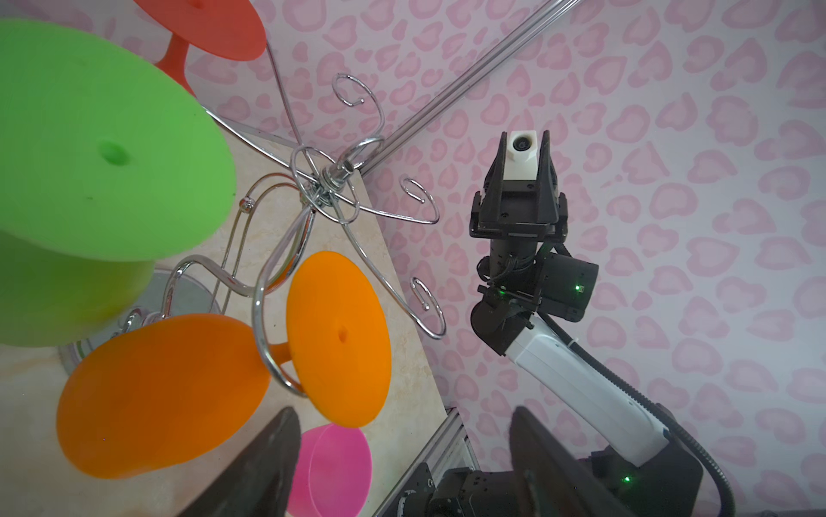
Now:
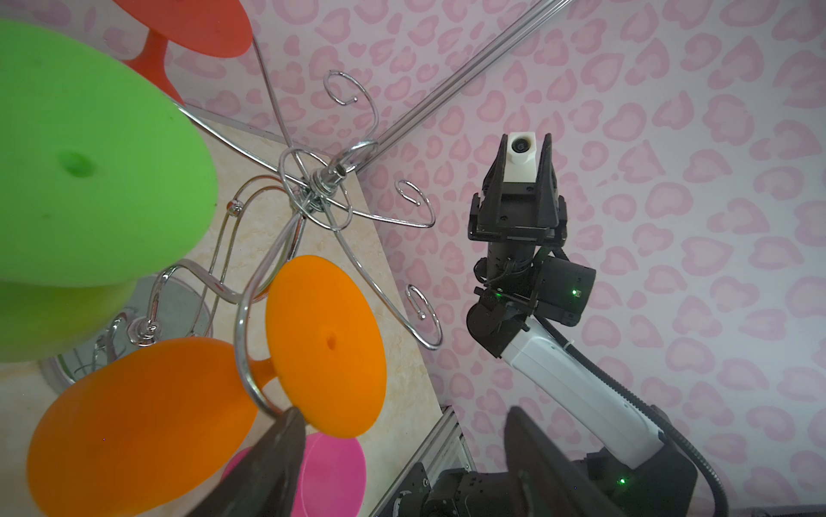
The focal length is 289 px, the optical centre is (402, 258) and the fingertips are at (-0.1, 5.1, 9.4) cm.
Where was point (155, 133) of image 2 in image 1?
[182, 127]
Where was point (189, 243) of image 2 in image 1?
[209, 229]
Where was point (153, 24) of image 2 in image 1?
[176, 28]
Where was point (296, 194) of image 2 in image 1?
[307, 189]
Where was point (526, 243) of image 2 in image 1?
[528, 240]
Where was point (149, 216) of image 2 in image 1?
[176, 202]
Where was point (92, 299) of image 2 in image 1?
[115, 285]
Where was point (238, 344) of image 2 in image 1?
[256, 321]
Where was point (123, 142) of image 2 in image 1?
[154, 135]
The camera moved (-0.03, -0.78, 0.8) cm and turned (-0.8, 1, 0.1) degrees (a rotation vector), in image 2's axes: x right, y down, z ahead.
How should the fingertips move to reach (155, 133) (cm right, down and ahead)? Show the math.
In image 1: (182, 127)
Lens distortion: small
Without the rotation = (182, 127) rotated by (0.8, -1, -0.1) degrees = (172, 121)
Parallax in x = 172 - 155 = 17 px
Pixels from centre = 172 - 402 = -230 px
Depth = (focal length · move right - pixels from centre · move ahead) / parallax = (289 · (-0.03) - (-230) · 0.8) / 17 = (-8.67 - (-184)) / 17 = 175.33 / 17 = 10.3 cm
Right of the camera ≈ -8.8 cm
Down from the camera ≈ -4.2 cm
Offset = (right, down, depth) - fingertips = (-8.8, -4.2, 10.3) - (-0.1, 5.1, 9.4) = (-8.7, -9.3, 0.9) cm
Is that point where the fingertips would close? no
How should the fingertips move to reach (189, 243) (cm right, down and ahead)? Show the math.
In image 1: (209, 229)
Lens distortion: small
Without the rotation = (209, 229) rotated by (0.8, -1, -0.1) degrees = (201, 225)
Parallax in y = 225 - 243 = -18 px
Pixels from centre = 225 - 258 = -33 px
Depth = (focal length · move down - pixels from centre · move ahead) / parallax = (289 · (-0.78) - (-33) · 0.8) / (-18) = (-225.42 - (-26.4)) / (-18) = -199.02 / (-18) = 11.1 cm
Right of the camera = (x - centre x) · depth / focal length = (189 - 402) · 11.1 / 289 = -8.2 cm
Down from the camera = (y - centre y) · depth / focal length = (243 - 258) · 11.1 / 289 = -0.6 cm
Offset = (right, down, depth) - fingertips = (-8.2, -0.6, 11.1) - (-0.1, 5.1, 9.4) = (-8.1, -5.7, 1.7) cm
Is that point where the fingertips would close? no
